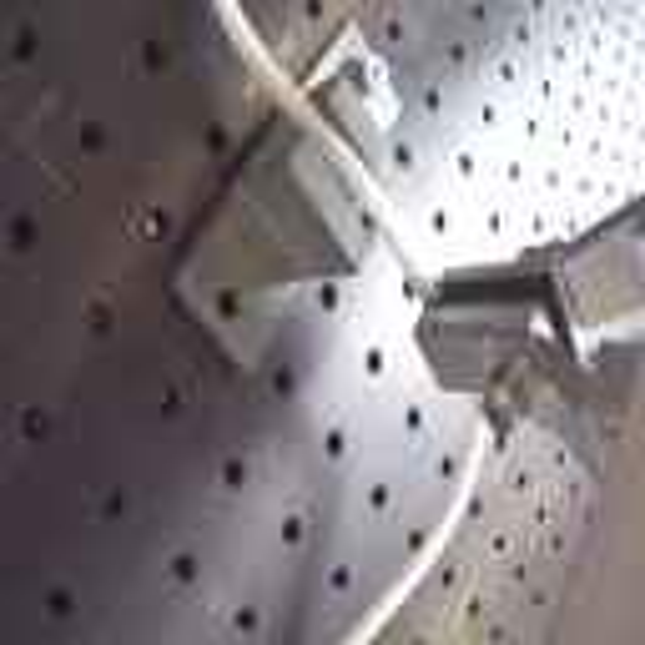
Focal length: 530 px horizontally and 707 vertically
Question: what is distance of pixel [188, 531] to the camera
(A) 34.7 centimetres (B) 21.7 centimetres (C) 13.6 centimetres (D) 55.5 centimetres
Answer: C

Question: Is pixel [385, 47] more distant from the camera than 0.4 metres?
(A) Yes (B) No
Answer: B

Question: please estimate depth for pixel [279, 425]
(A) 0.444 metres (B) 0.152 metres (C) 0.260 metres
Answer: B

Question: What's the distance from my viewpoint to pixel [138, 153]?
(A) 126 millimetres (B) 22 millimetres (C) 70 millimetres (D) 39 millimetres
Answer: A

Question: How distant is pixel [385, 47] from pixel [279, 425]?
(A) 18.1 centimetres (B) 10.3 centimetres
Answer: B

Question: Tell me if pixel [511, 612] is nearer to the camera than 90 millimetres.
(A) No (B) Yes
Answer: A

